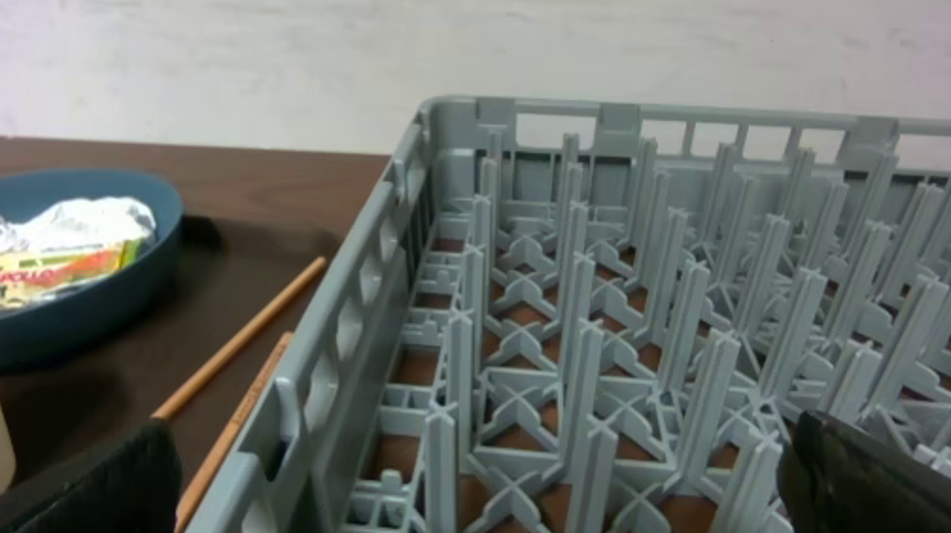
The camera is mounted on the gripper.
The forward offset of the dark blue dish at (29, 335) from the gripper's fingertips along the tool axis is 8 inches.
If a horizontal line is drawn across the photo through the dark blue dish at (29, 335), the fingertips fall below it.
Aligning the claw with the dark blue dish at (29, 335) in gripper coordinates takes 9 inches left and 4 inches down.
